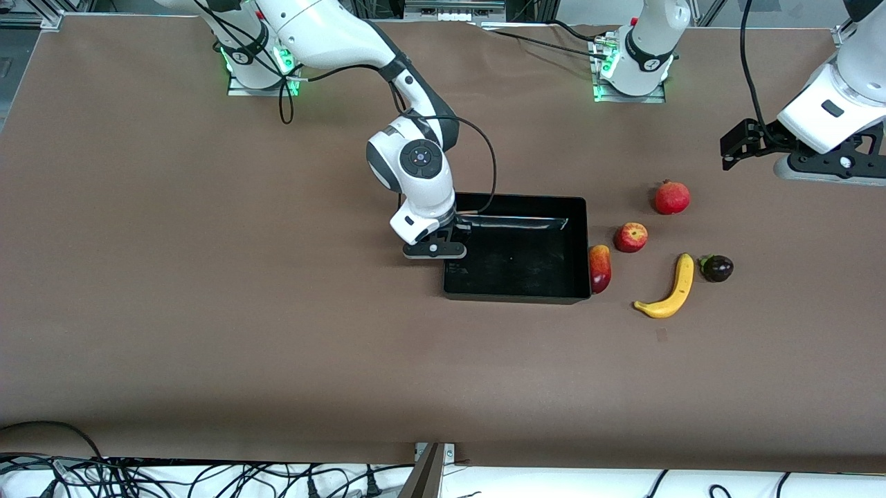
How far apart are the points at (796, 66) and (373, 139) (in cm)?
127.8
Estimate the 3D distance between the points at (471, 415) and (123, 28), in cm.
146.1
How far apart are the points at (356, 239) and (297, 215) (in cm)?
16.7
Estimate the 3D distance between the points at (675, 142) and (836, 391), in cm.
68.5
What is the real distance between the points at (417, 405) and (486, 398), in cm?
15.4
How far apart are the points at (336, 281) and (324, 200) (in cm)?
21.6
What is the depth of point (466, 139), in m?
1.213
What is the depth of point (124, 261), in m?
1.101
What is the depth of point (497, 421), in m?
0.984
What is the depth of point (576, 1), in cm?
224.7
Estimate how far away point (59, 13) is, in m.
1.351
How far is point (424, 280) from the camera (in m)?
1.087
